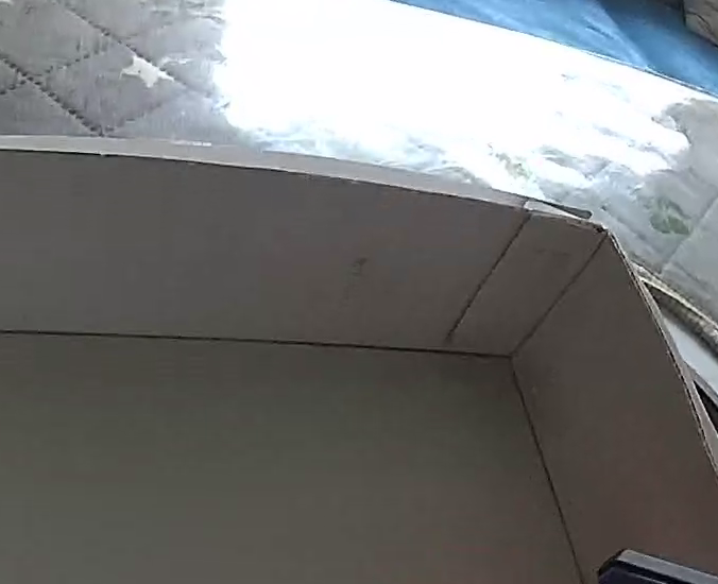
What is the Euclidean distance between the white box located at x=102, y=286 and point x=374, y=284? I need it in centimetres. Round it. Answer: 8 cm
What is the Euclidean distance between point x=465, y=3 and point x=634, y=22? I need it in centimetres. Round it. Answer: 48 cm
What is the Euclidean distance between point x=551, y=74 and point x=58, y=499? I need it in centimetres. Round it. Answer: 38 cm
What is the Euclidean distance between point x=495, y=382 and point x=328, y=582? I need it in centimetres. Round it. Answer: 10 cm
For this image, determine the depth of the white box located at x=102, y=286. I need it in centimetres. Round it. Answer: 22 cm
